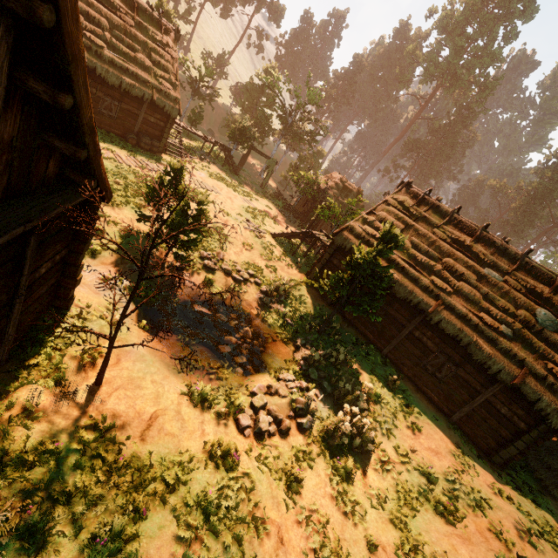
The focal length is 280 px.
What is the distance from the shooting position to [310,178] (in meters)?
28.5

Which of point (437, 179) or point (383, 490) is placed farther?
point (437, 179)

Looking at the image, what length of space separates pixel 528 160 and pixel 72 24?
11106 centimetres

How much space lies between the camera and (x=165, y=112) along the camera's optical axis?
66.2 ft

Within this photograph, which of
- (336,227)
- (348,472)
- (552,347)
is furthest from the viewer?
(336,227)

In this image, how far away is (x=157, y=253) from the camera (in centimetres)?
1198

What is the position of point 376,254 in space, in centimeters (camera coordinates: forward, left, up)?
(1227, -428, 109)

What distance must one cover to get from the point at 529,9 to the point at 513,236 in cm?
3851

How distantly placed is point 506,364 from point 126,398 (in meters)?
13.9

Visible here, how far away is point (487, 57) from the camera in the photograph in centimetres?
4803

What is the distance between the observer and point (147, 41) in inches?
731

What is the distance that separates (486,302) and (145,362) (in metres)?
14.5

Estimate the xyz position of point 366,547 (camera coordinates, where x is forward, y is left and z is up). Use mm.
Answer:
(6836, -2147, -6569)

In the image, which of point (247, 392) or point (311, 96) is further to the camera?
point (311, 96)

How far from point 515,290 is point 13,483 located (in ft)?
59.6

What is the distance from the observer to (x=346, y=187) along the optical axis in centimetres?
3139

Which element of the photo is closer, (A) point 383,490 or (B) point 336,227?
(A) point 383,490

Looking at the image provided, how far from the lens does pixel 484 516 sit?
8.37 m

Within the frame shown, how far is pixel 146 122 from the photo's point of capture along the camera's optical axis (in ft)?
65.1

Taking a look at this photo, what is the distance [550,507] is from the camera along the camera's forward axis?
1035cm

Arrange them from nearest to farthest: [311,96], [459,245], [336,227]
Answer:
[459,245] → [336,227] → [311,96]

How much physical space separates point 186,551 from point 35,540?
231 cm

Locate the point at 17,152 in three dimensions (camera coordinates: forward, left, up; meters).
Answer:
(4.00, 3.76, 1.82)
